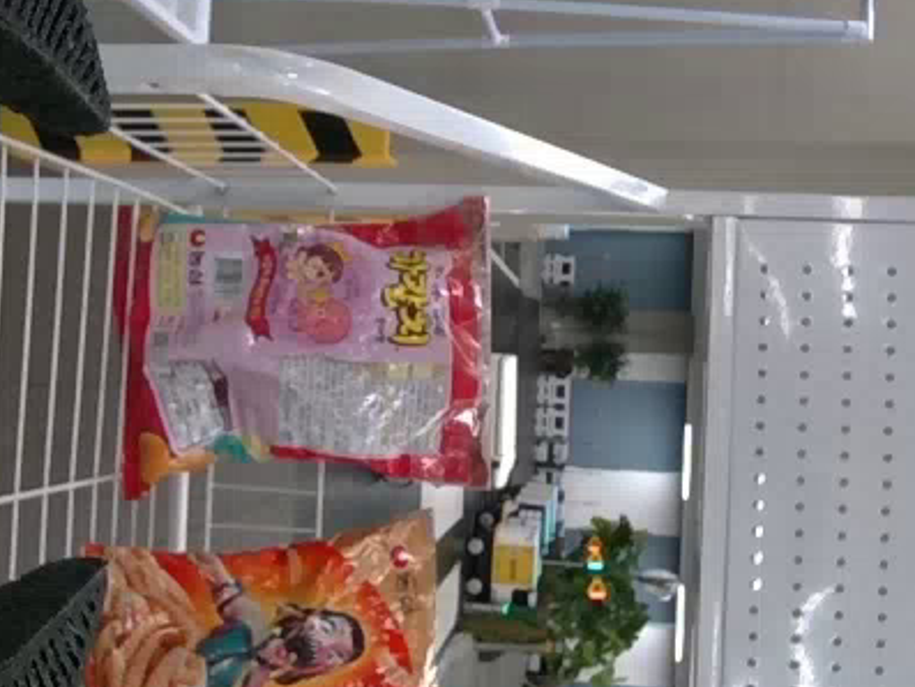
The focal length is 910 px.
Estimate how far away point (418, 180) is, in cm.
171.4
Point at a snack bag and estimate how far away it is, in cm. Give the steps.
Position in the image: (303, 342)
Opposite edges: (129, 355), (486, 340)
Size in the image = sqrt((486 - 129)^2 + (355 - 340)^2) = 357 px
Physical size ≈ 20.7 cm
Distance from the camera = focal length * physical size / size in the image = 910 * 20.7 / 357 = 52.8 cm
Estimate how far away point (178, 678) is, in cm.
49.7
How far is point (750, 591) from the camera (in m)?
0.549
